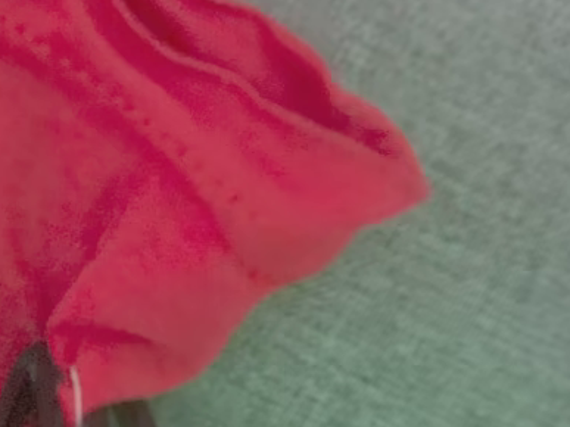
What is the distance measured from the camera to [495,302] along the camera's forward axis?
4.26 inches

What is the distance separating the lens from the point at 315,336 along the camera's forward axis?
0.336ft

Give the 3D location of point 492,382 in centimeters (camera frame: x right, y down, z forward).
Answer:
(2.6, 2.2, 10.9)

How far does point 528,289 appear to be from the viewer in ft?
0.359

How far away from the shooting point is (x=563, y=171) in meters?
0.110

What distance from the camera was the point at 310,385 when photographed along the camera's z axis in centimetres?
10.2

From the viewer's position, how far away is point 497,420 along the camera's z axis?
0.110 metres

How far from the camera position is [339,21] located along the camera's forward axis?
10.4 centimetres

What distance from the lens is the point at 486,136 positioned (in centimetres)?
10.7

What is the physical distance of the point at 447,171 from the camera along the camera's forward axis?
10.7cm
